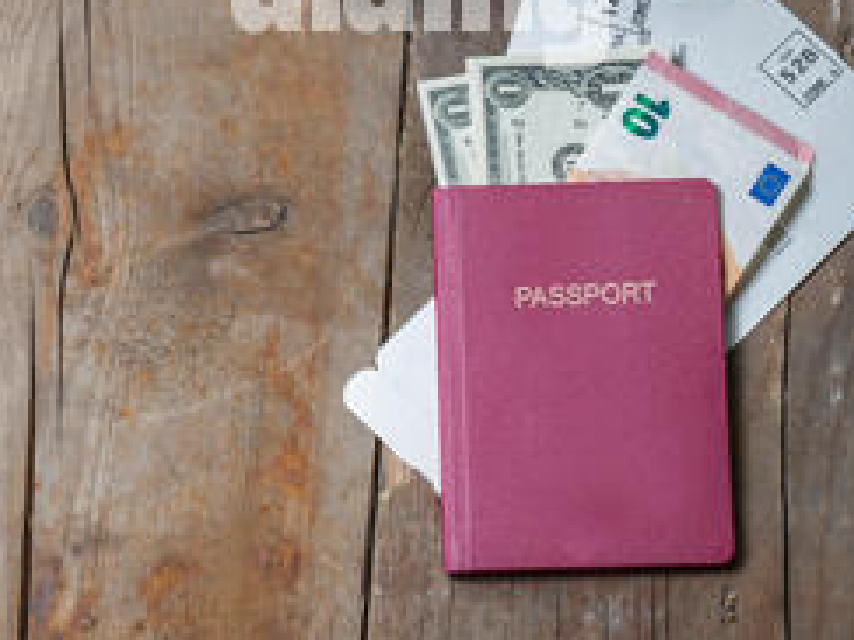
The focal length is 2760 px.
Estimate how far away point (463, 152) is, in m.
0.913
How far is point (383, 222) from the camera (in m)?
0.907
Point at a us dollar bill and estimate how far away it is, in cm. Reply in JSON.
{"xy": [540, 113], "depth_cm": 91.4}
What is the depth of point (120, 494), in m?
0.882
